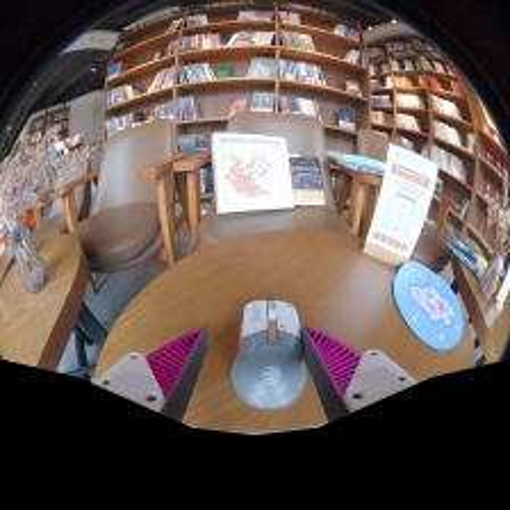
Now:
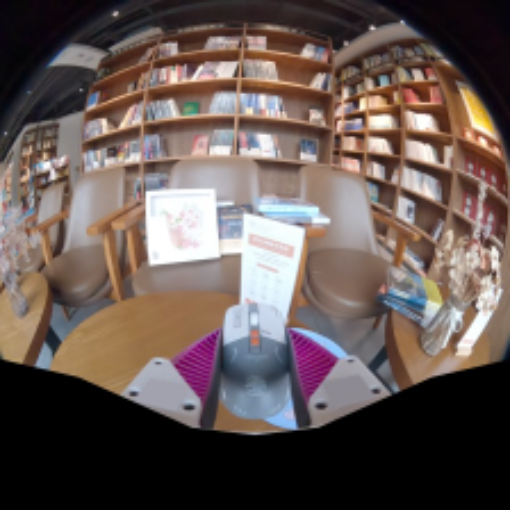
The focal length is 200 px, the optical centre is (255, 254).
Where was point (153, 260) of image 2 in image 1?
[223, 207]
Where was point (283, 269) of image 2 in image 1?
[419, 199]
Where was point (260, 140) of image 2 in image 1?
[301, 104]
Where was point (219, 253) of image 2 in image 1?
[293, 204]
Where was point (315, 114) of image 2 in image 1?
[352, 86]
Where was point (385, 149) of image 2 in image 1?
[414, 126]
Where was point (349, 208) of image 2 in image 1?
hidden
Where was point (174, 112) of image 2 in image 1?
[209, 75]
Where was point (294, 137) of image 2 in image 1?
[332, 105]
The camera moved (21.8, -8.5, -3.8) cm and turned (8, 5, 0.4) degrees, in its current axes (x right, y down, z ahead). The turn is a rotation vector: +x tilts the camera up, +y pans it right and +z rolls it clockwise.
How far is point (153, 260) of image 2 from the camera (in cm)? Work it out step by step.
In image 1: (223, 207)
Lens distortion: too large to triangulate
Depth ≈ 68.3 cm
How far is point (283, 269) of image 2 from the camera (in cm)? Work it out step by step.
In image 1: (419, 199)
Lens distortion: too large to triangulate
Depth ≈ 31.8 cm
